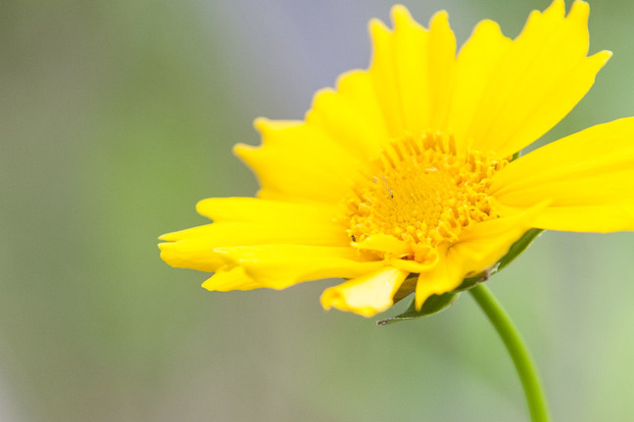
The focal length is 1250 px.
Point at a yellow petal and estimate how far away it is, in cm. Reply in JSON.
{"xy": [596, 176], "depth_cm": 10.5}
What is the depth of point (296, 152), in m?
0.115
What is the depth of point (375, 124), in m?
0.117
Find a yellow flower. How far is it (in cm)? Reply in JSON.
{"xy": [433, 168], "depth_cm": 11.2}
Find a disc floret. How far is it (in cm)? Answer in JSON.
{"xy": [420, 196], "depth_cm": 10.8}
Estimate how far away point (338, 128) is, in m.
0.115
